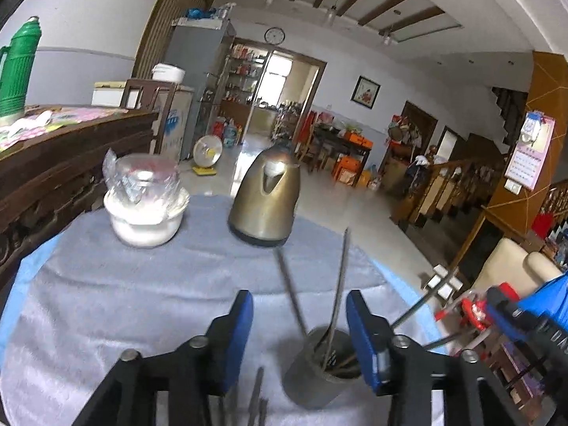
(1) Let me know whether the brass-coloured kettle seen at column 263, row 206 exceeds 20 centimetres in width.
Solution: Nope
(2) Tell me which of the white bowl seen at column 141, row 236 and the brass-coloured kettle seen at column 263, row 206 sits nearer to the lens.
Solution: white bowl
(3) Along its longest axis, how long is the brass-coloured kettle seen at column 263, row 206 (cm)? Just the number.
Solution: 22.3
